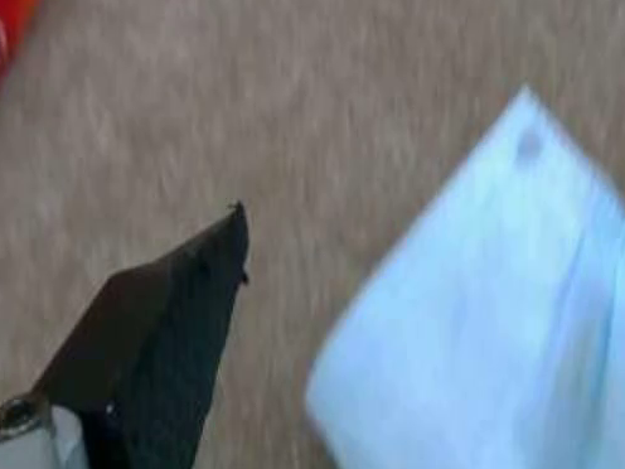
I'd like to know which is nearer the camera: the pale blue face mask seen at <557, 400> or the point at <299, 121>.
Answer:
It's the pale blue face mask seen at <557, 400>.
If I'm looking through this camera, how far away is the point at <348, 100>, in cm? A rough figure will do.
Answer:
Approximately 22cm.
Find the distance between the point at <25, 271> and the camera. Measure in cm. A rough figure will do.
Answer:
Maybe 21cm.
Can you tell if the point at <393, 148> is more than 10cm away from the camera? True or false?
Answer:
True
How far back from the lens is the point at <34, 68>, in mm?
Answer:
Roughly 252mm from the viewpoint.
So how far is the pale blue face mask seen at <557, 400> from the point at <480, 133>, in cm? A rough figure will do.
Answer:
Roughly 8cm in a straight line.
